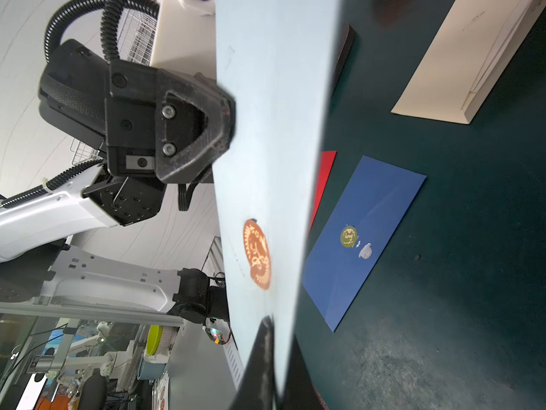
> What's the span of the paper near (382, 188) along its longest direction?
about 0.213 m
> What is the depth value of the envelope near (484, 29)?
about 0.272 m
> Estimate how far the paper near (382, 188) lies from the envelope near (484, 29) in the physical scene.
about 0.206 m
